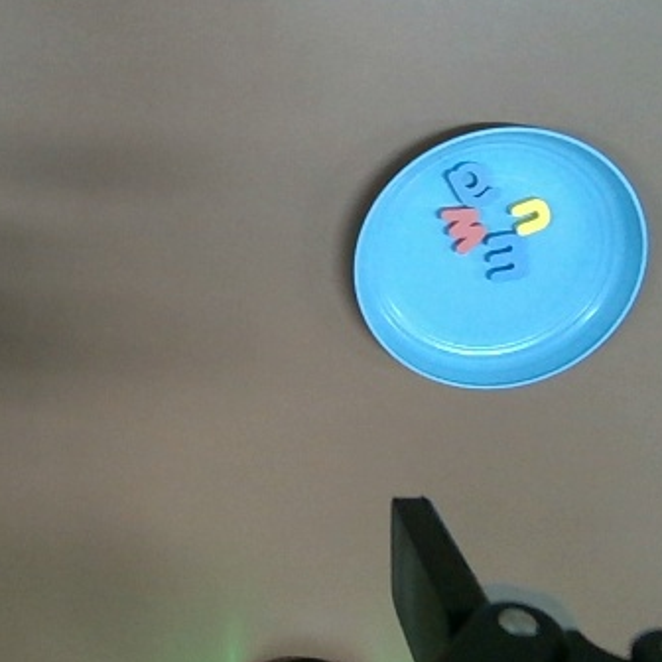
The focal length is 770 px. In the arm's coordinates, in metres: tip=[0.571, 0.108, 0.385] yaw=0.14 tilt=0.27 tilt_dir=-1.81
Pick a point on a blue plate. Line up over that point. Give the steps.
Blue plate: at (501, 251)
Going straight down, the gripper lands at: (252, 119)
Gap right in the image ≈ 0.177 m
Gap up in the image ≈ -0.092 m
Image right, in the arm's axes = (cos(yaw), sin(yaw)) = (cos(0.14), sin(0.14)) = (0.990, 0.140)
Image up, in the arm's axes = (-sin(yaw), cos(yaw)) = (-0.140, 0.990)
Move = gap right × image right + gap up × image up = 0.177 × (0.990, 0.140) + (-0.092) × (-0.140, 0.990) = (0.188, -0.066) m
Goal = tip + move = (0.571, 0.108) + (0.188, -0.066) = (0.759, 0.042) m
Length of the move = √(0.188² + (-0.066)²) = 0.199 m
Lined up to begin with (within 0.02 m)? 0.199 ≥ 0.02, so no
